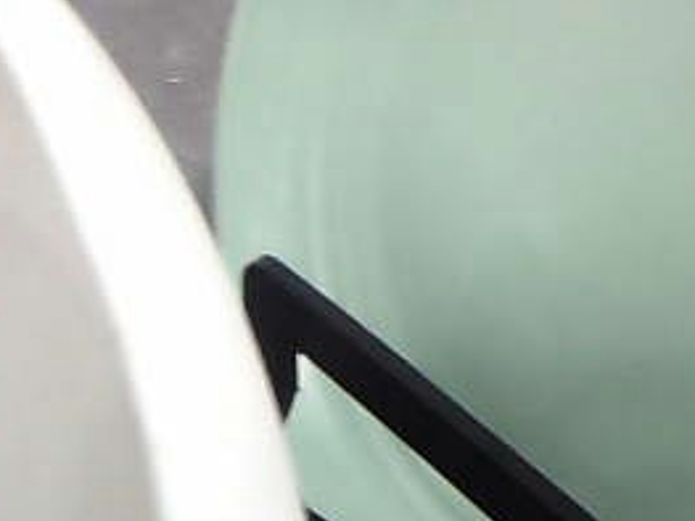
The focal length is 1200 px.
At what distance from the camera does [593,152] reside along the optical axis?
0.252 meters

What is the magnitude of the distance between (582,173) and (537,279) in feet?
0.081

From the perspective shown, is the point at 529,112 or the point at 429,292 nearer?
the point at 529,112

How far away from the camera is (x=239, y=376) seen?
0.299 feet

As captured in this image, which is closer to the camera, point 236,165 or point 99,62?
point 99,62

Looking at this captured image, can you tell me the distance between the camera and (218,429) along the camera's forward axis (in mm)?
86

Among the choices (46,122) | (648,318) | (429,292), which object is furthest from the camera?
(429,292)

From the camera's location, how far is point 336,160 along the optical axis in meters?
0.294

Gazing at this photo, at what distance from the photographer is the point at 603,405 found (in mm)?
250

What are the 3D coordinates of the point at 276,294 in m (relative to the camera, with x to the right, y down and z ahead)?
(-0.015, 0.007, 0.252)

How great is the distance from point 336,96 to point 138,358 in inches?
8.38

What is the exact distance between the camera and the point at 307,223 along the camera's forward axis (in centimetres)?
29.6

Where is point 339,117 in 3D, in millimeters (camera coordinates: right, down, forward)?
(-2, -34, 292)

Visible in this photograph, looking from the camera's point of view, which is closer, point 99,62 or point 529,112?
point 99,62

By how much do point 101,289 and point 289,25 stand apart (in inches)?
8.30

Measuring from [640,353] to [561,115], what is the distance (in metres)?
0.052

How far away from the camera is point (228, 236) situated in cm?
29.0

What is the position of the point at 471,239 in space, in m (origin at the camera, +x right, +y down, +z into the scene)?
(0.028, -0.005, 0.275)

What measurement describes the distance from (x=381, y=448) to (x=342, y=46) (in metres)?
0.094

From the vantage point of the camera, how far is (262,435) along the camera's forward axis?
9.1 cm

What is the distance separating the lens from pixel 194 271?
0.093 meters

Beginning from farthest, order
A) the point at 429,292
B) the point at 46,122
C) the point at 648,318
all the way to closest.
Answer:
the point at 429,292
the point at 648,318
the point at 46,122
